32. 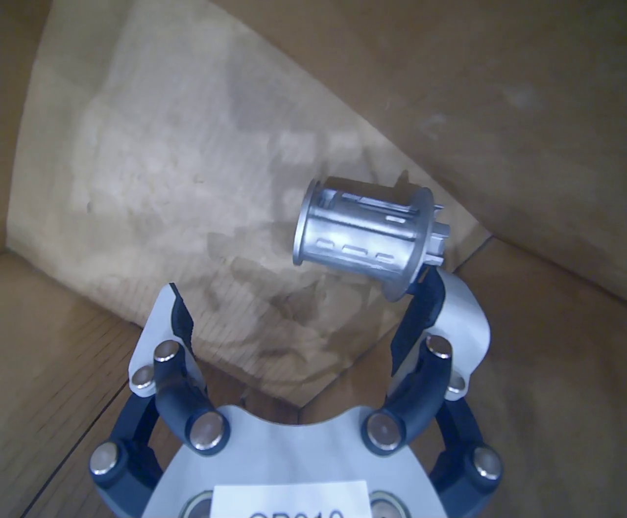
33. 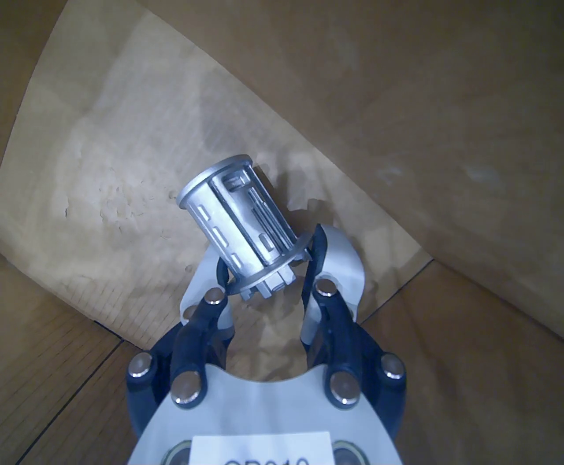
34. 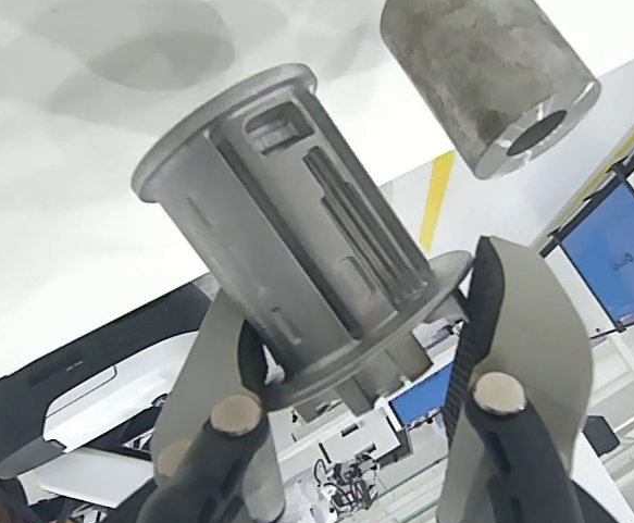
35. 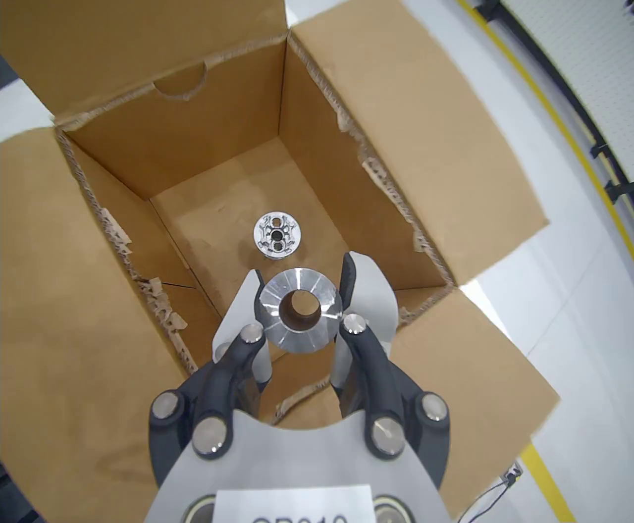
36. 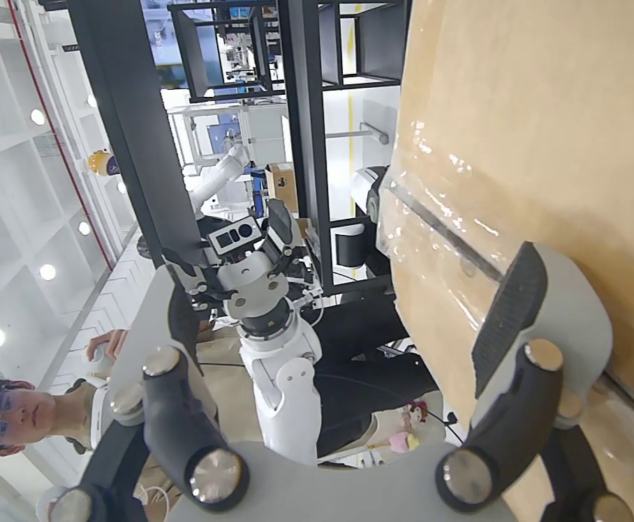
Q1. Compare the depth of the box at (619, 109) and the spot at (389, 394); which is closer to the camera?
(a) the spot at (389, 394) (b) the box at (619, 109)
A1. b

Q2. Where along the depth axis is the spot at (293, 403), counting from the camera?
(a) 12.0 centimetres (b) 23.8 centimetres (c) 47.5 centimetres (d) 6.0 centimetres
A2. c

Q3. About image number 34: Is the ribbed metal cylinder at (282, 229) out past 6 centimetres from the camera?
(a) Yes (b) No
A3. a

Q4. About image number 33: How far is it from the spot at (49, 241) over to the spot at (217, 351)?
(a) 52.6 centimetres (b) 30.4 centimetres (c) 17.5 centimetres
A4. c

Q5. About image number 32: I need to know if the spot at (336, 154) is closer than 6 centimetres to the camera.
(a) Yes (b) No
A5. b

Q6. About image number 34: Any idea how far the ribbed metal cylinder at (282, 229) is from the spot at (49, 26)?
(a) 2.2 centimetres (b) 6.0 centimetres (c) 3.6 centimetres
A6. b

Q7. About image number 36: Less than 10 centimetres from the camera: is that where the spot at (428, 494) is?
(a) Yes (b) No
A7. a

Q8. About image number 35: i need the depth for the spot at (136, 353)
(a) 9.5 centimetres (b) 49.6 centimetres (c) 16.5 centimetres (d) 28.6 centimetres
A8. c

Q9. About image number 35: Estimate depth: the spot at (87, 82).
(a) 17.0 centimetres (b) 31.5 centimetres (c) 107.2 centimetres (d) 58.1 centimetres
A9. a

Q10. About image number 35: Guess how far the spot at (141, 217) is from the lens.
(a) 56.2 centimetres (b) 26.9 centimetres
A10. b

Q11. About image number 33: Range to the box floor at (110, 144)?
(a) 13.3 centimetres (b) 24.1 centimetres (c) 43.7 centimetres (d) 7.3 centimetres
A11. a

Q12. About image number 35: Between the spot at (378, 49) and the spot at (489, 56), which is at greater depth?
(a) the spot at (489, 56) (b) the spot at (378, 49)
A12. a

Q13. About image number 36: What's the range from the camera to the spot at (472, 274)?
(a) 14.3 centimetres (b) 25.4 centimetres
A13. a

